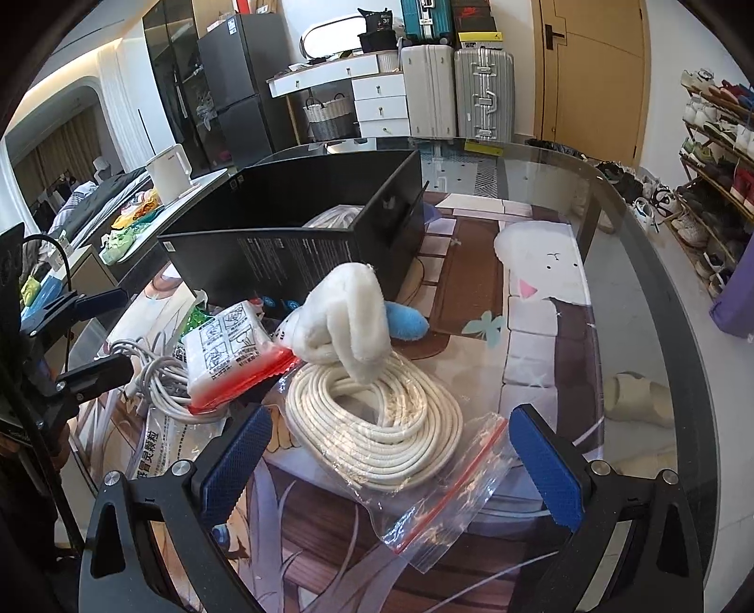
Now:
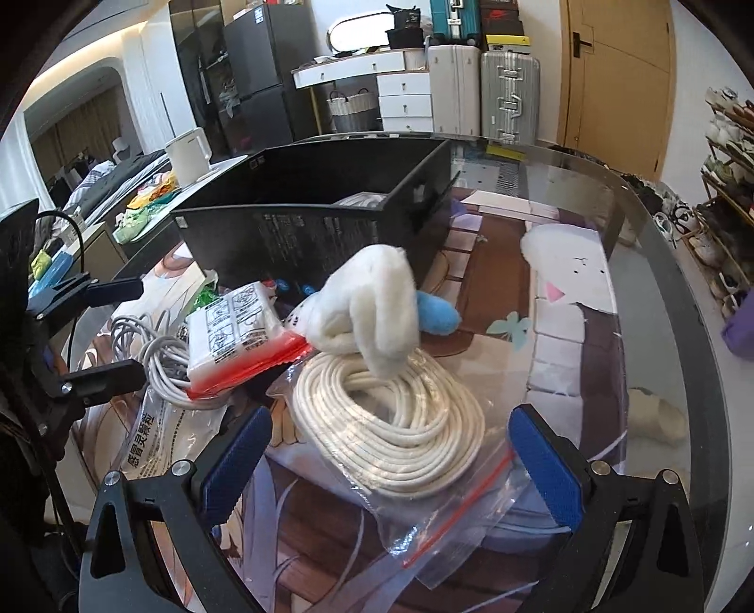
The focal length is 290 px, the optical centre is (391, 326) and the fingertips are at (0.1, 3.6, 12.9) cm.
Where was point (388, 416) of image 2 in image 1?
[373, 417]
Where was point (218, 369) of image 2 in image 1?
[215, 385]
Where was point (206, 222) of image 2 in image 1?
[192, 246]
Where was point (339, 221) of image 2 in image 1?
[315, 242]
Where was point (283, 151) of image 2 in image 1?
[261, 169]
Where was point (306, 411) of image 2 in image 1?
[298, 417]
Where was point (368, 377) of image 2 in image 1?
[350, 383]
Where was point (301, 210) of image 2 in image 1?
[280, 233]
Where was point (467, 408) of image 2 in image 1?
[444, 405]
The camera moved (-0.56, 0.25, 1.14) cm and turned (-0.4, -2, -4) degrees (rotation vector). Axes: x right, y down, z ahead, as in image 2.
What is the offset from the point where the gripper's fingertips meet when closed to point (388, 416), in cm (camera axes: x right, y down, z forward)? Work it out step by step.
In image 1: (373, 417)
Lens distortion: too large to triangulate
Estimated depth: about 11.9 cm
Right of the camera = (x - centre x) * depth / focal length = (388 - 391) * 11.9 / 290 = -0.1 cm
Down from the camera = (y - centre y) * depth / focal length = (416 - 326) * 11.9 / 290 = 3.7 cm
Offset = (right, down, depth) - fingertips = (-0.1, 3.7, 11.9) - (0.1, 3.6, 12.9) = (-0.2, 0.1, -1.0) cm
If I closed now, would that point be between the fingertips? yes
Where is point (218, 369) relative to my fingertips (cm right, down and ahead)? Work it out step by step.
In image 1: (215, 385)
Lens distortion: too large to triangulate
Estimated depth: about 10.9 cm
Right of the camera: about -7.5 cm
Down from the camera: about 1.9 cm
Offset = (right, down, depth) - fingertips = (-7.5, 1.9, 10.9) - (0.1, 3.6, 12.9) = (-7.6, -1.7, -2.0) cm
If I closed now, would that point be between the fingertips? no
